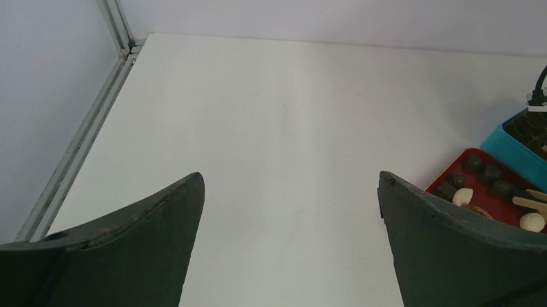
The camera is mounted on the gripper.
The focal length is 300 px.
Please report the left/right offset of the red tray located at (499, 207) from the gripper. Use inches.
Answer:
12.3 in to the right.
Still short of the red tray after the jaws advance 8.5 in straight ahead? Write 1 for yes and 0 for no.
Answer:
0
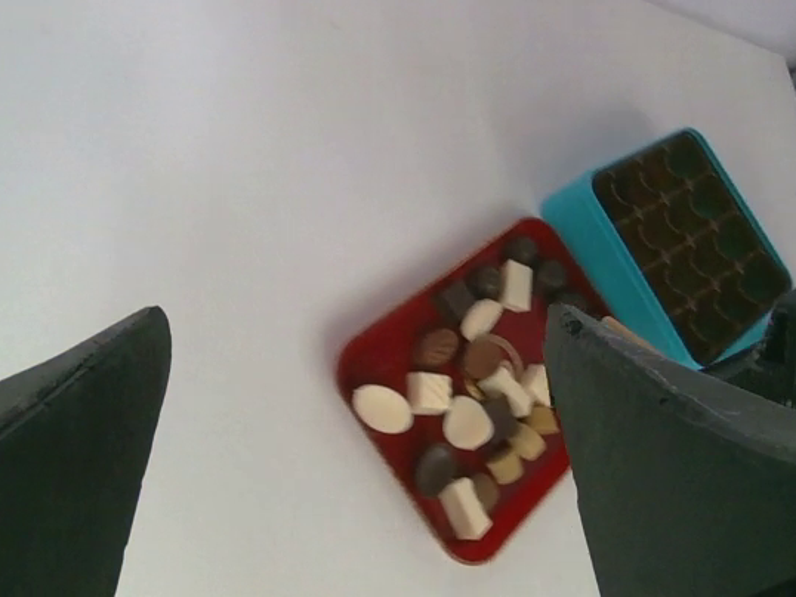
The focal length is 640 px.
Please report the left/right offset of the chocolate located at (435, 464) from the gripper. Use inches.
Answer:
1.9 in to the right.
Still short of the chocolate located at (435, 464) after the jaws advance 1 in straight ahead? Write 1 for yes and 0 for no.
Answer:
1
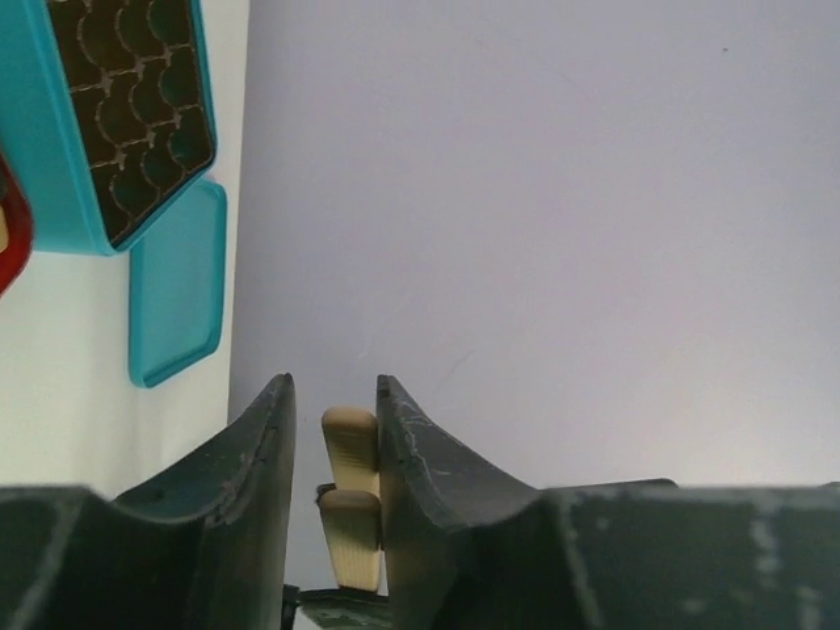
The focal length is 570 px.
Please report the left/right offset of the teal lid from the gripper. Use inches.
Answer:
6.0 in to the left.
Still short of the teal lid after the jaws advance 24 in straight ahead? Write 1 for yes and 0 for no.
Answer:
0
